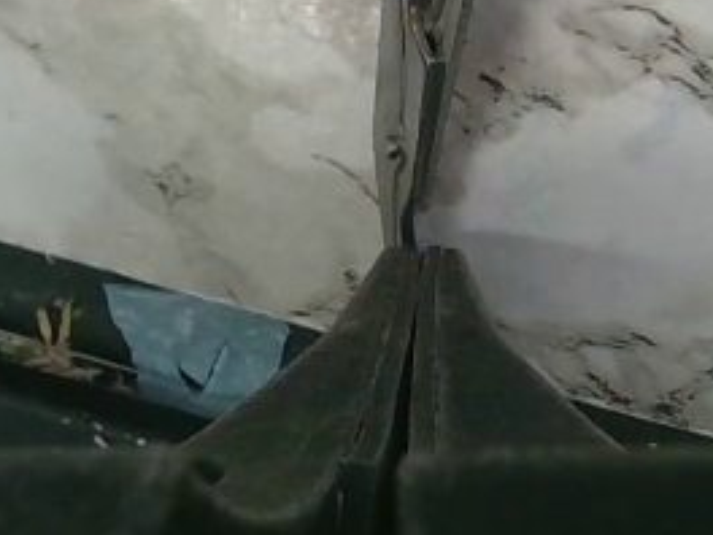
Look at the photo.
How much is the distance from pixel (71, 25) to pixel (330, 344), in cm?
Around 9 centimetres, point to point.
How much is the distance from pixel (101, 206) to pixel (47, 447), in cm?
Around 5 centimetres, point to point.
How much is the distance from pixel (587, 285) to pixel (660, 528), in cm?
Around 13 centimetres, point to point.
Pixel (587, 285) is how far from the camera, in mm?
Close to 156 millimetres.
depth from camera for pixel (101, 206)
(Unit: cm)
Pixel (101, 206) sits about 18 centimetres away.
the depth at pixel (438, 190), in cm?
I'd say 16 centimetres.
